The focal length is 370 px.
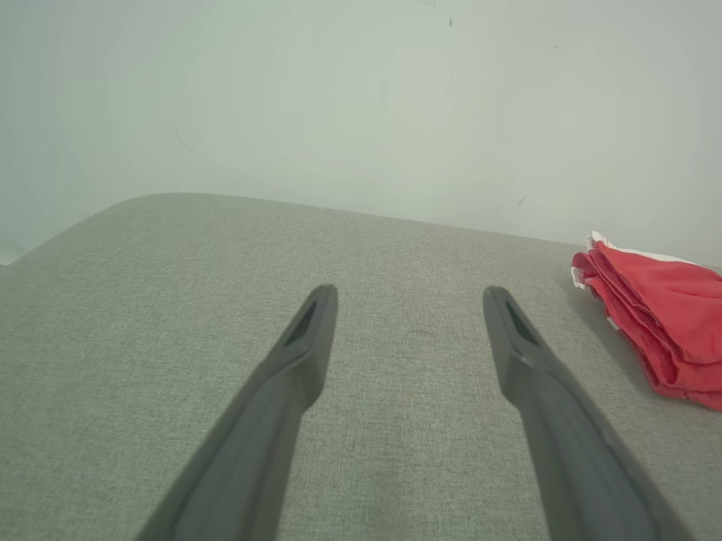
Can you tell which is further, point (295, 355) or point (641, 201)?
point (641, 201)

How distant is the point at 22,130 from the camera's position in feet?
2.11

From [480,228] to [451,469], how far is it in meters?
0.55

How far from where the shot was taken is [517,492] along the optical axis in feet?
0.59

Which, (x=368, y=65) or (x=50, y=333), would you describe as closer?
(x=50, y=333)

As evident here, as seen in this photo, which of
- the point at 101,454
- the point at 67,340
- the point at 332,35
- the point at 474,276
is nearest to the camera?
the point at 101,454

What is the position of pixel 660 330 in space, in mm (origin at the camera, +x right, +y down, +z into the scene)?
(216, 43, 236)

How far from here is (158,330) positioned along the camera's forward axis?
0.853 ft

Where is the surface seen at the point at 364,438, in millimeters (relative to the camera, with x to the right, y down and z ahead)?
(2, 95, 201)

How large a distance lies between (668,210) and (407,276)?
2.019 ft

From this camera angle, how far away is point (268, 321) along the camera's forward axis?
273mm

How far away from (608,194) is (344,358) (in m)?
0.62

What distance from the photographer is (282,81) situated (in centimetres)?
58.2

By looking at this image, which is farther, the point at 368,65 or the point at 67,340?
the point at 368,65

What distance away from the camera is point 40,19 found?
562 millimetres

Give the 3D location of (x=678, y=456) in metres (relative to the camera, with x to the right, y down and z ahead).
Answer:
(0.200, 0.118, 0.198)

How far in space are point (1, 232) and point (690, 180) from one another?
4.290ft

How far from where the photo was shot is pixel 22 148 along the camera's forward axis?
2.163 feet

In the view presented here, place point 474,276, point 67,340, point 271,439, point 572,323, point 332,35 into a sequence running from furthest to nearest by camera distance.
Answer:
point 332,35 → point 474,276 → point 572,323 → point 67,340 → point 271,439

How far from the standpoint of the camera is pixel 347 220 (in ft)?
1.48

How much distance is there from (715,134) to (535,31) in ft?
1.22

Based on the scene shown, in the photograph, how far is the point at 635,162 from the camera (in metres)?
0.59

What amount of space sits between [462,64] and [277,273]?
449 millimetres
